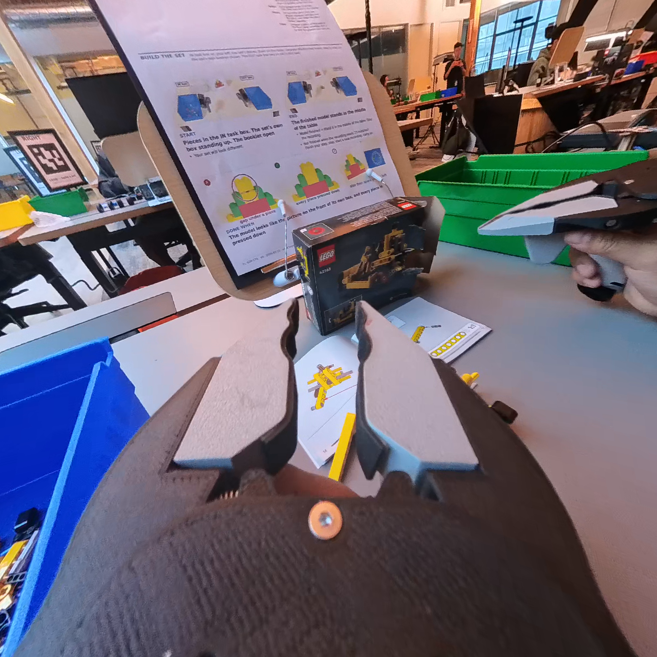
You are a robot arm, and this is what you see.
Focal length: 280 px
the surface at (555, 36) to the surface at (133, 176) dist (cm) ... 363.0
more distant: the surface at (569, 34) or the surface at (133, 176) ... surface at (569, 34)
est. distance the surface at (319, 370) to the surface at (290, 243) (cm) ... 16.4
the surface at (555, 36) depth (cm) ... 242.4
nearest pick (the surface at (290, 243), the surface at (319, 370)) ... surface at (319, 370)
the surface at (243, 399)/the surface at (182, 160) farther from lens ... surface at (182, 160)
